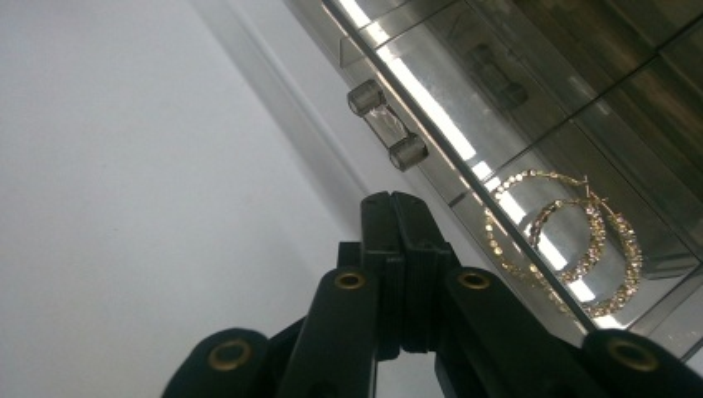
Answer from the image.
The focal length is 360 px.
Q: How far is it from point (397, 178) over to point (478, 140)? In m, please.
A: ~0.047 m
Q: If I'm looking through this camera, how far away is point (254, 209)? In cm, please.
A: ~15.9 cm
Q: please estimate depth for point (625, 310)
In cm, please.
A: ~15.8 cm
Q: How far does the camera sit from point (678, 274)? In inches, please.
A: ~5.9 in
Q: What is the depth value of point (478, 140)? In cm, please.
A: ~18.0 cm
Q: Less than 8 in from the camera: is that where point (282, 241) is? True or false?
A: true
